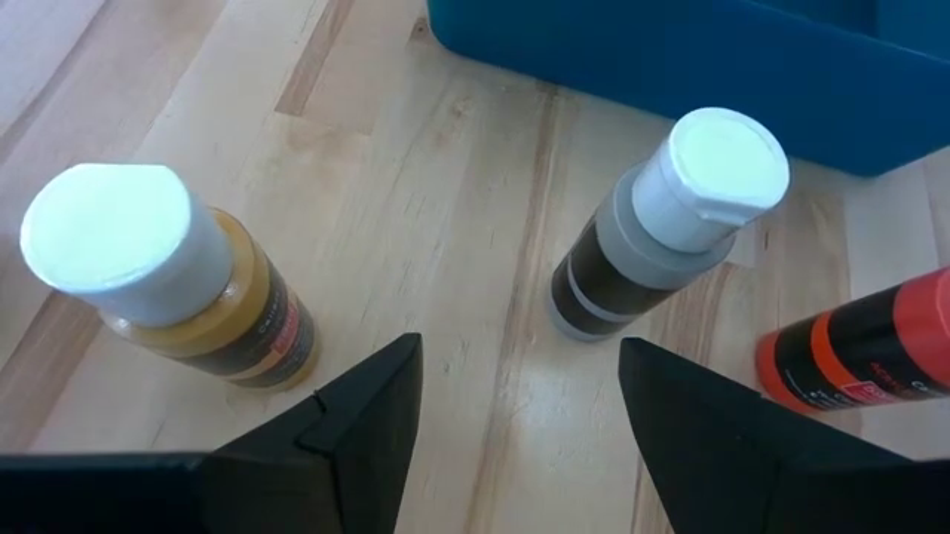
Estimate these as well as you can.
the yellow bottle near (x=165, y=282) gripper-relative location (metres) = left by 0.065, up by 0.025, back by 0.018
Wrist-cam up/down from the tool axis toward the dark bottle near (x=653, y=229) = up
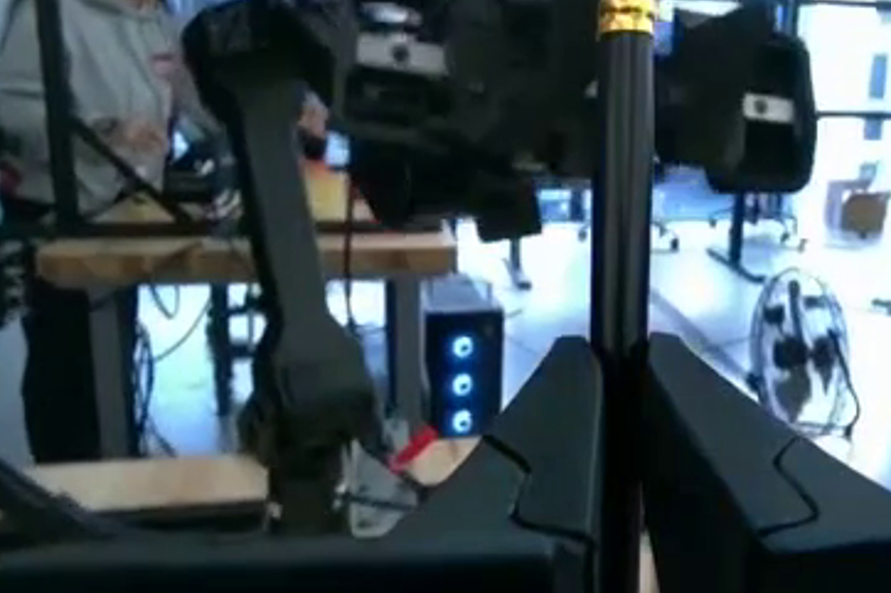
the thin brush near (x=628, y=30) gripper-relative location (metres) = left by 0.001, up by 0.045, forward by 0.013
